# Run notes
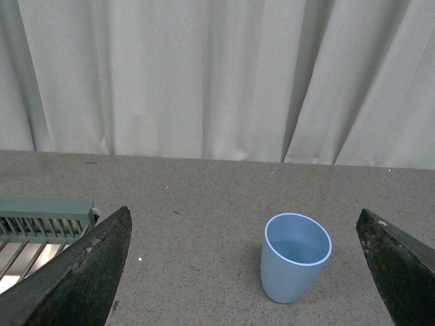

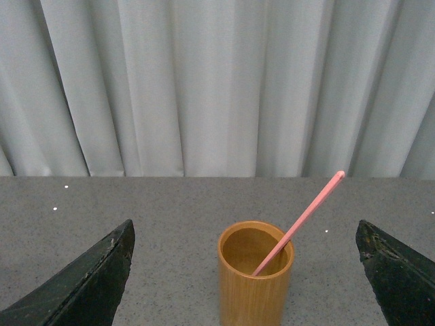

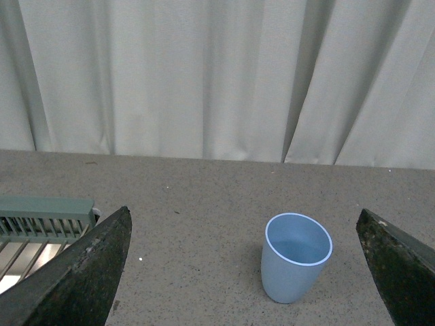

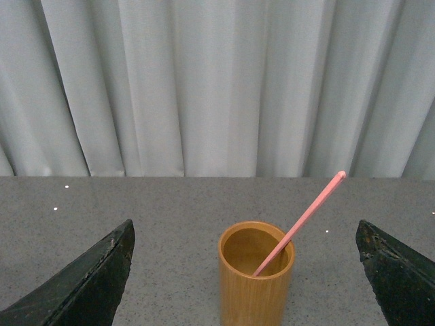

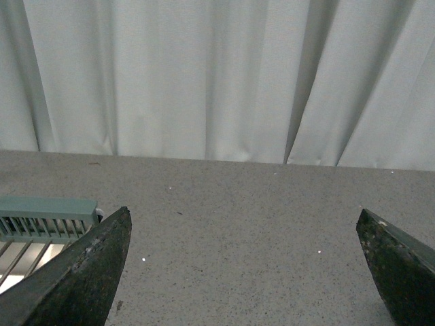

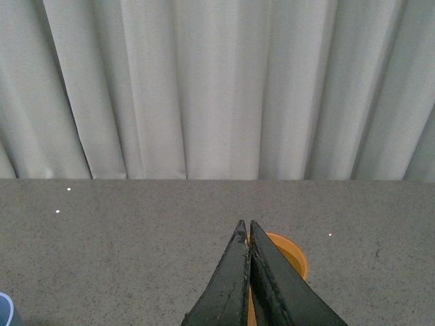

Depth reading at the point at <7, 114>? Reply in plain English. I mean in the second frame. In camera coordinates, the point at <7, 114> has a depth of 576 mm.
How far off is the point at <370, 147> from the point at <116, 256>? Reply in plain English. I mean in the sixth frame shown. The straight-line distance between the point at <116, 256> and the point at <370, 147> is 610 mm.
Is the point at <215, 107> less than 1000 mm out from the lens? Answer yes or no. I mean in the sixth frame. yes
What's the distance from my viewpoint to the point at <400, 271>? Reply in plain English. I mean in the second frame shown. From where the picture was taken, the point at <400, 271> is about 78 mm away.
